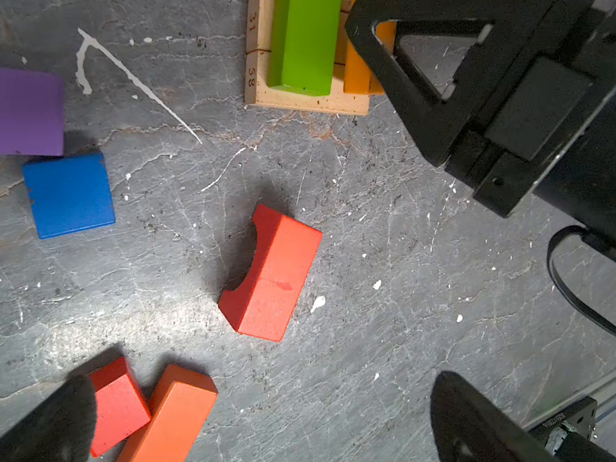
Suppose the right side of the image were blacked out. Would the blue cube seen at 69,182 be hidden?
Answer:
no
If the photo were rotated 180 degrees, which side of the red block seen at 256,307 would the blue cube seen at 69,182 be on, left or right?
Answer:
right
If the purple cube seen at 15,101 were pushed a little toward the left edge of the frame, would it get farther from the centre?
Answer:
yes
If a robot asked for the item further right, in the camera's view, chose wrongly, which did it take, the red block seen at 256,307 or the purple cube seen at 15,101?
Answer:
the purple cube
